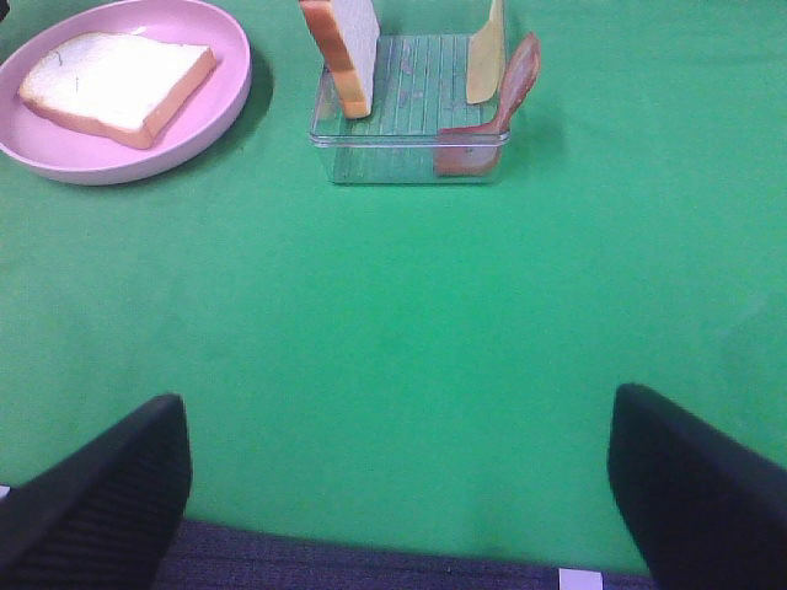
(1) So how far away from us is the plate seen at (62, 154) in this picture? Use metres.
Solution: 0.467m
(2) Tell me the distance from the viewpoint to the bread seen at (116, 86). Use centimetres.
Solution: 47.3cm
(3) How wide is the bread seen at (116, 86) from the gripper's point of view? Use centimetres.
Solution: 13.2cm
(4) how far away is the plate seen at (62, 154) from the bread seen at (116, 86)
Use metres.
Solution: 0.065m
